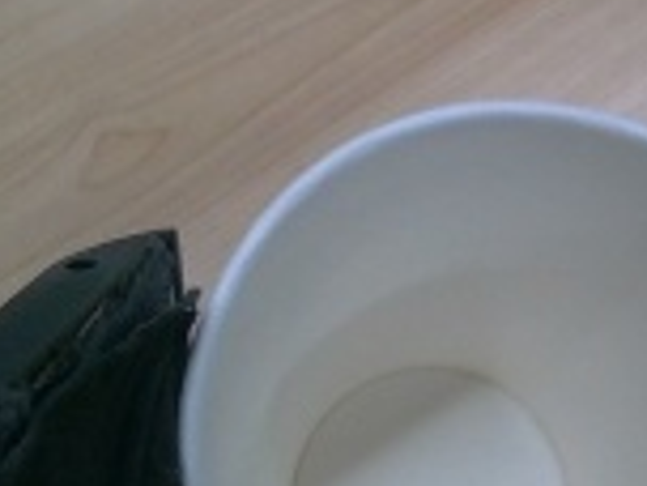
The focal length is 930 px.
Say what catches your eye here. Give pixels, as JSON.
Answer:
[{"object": "cup", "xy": [521, 436]}]

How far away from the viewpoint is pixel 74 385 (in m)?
0.074

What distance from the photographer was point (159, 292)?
0.297 ft

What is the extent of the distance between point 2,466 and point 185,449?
0.020m

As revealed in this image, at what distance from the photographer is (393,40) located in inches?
8.64

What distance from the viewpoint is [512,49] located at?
21.8 cm

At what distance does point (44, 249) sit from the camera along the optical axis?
7.90 inches

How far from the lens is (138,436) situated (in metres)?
0.082

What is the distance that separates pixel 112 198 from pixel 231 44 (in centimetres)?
4.5

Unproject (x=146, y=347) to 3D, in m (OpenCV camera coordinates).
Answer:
(-0.015, 0.009, 0.084)

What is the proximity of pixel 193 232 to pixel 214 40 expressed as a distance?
4.7cm

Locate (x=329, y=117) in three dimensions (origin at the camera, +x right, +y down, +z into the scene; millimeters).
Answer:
(2, -28, 212)

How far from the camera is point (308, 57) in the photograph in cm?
21.8

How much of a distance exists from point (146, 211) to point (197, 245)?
0.013 m

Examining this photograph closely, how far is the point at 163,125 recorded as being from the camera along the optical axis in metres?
0.211
